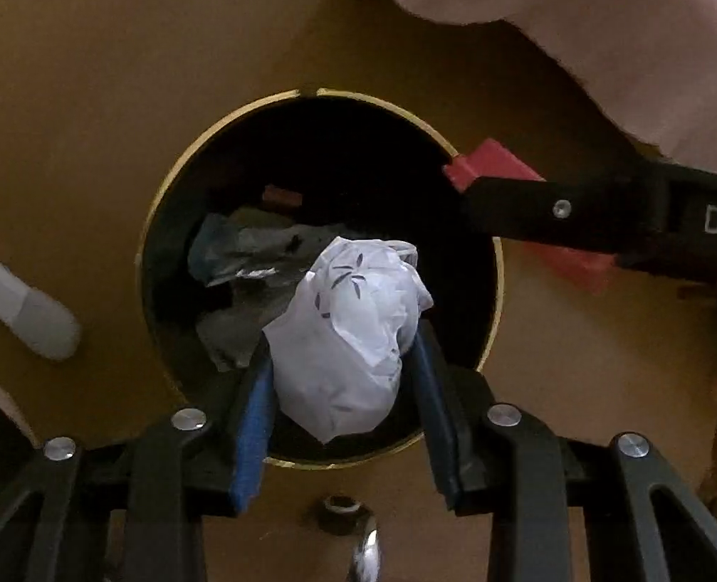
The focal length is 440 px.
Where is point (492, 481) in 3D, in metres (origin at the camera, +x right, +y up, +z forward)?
(0.023, -0.034, 0.069)

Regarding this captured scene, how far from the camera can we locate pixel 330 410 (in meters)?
0.102

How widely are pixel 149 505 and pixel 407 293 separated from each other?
0.076 metres

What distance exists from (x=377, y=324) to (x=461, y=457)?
37mm

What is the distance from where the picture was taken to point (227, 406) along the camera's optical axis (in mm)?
87

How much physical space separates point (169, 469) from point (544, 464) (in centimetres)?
6.1

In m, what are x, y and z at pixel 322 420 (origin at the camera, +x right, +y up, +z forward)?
(-0.008, -0.032, 0.104)

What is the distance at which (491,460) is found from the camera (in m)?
0.073

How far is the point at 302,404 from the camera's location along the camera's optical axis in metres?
0.104

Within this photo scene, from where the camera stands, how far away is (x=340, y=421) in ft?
0.337

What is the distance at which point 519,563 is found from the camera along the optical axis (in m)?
0.046

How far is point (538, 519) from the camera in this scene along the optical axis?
53 mm

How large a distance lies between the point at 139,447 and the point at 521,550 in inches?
2.50

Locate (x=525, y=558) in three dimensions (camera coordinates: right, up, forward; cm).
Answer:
(2.2, -3.6, 4.6)

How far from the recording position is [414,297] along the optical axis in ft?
0.363

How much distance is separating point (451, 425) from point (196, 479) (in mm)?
47

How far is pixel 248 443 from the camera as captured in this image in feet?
0.267
